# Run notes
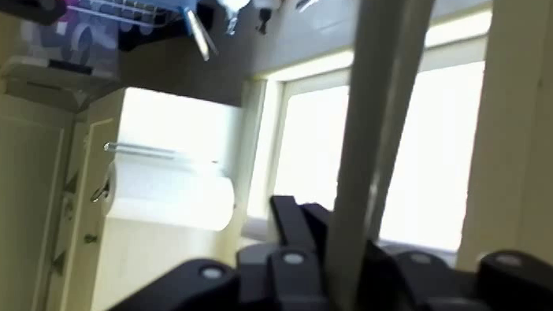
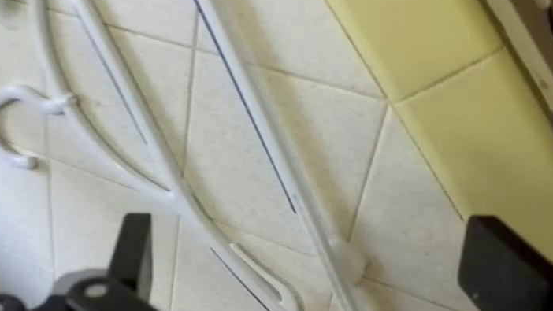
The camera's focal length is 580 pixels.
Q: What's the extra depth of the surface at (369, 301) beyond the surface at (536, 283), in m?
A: Around 0.22m.
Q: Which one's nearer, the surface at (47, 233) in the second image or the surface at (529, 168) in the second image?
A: The surface at (529, 168) in the second image.
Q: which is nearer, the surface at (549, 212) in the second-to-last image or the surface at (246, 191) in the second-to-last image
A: The surface at (549, 212) in the second-to-last image.
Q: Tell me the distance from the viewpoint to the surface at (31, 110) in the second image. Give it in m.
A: Around 0.39m.
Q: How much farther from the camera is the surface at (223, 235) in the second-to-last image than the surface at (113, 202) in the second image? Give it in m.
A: 1.02m.
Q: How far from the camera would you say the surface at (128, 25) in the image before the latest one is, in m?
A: Around 1.62m.
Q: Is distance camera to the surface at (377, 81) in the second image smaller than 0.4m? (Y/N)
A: Y.
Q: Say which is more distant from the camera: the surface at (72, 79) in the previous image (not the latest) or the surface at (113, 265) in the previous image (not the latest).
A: The surface at (72, 79) in the previous image (not the latest).
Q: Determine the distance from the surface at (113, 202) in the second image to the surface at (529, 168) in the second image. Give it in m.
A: Around 0.26m.
